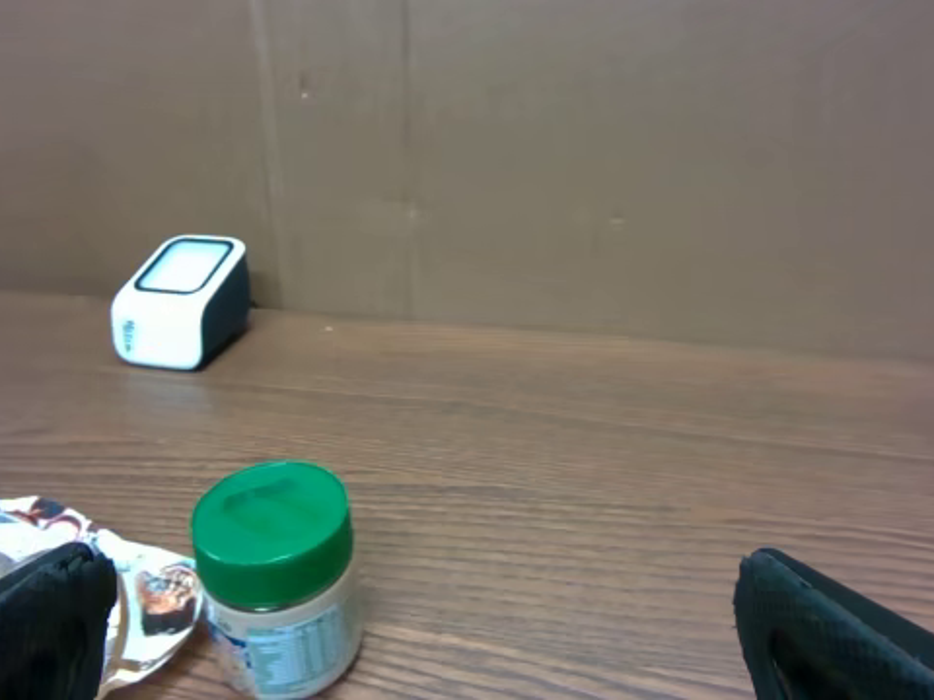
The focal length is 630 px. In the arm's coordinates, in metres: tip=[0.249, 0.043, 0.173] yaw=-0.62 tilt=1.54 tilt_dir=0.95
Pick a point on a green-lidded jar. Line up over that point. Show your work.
Green-lidded jar: at (271, 518)
Where the gripper would land: below the picture
Gap right in the picture ≈ -0.069 m
Gap up in the picture ≈ 0.133 m
Picture right, in the arm's axes = (cos(yaw), sin(yaw)) = (cos(-0.62), sin(-0.62)) = (0.814, -0.581)
Picture up, in the arm's axes = (-sin(yaw), cos(yaw)) = (0.581, 0.814)
Move = gap right * picture right + gap up * picture up = -0.069 * (0.814, -0.581) + 0.133 * (0.581, 0.814) = (0.021, 0.148) m
Target = tip + move = (0.249, 0.043) + (0.021, 0.148) = (0.270, 0.191) m
Length of the move = sqrt(0.021^2 + 0.148^2) = 0.149 m
Lined up already (within 0.02 m)? 0.149 >= 0.02, so no
